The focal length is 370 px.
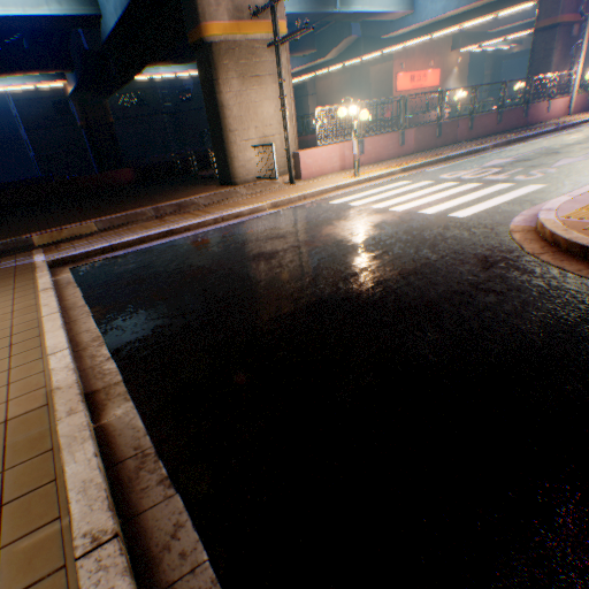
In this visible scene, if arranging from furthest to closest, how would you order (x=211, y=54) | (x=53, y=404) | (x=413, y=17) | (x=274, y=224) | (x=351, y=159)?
(x=413, y=17)
(x=351, y=159)
(x=211, y=54)
(x=274, y=224)
(x=53, y=404)

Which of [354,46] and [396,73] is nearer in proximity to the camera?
[354,46]

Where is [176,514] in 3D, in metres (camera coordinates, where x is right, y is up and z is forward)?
(-0.76, -1.41, 2.21)

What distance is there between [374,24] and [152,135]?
31.2 meters

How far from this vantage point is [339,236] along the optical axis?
24.9 feet

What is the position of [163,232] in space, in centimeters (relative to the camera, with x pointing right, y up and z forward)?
(-337, 155, 931)

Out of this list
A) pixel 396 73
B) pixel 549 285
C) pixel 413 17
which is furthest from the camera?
pixel 396 73

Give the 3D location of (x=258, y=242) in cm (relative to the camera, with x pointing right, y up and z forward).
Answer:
(-81, 110, 798)

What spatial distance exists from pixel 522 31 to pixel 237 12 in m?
37.0

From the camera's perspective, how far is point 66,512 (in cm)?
206

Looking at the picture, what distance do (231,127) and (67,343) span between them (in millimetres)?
11287

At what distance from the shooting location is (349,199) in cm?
1092

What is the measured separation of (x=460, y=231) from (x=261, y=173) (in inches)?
370

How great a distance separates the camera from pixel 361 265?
597 centimetres

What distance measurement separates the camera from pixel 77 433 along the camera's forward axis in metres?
2.70

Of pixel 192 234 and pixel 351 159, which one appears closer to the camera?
pixel 192 234

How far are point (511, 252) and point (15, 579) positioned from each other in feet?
21.2

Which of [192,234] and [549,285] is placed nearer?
[549,285]

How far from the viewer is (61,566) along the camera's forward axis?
5.80 feet

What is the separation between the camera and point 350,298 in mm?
4898

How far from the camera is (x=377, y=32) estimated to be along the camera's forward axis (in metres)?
31.7

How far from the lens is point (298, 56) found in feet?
127

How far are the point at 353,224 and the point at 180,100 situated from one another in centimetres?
5459
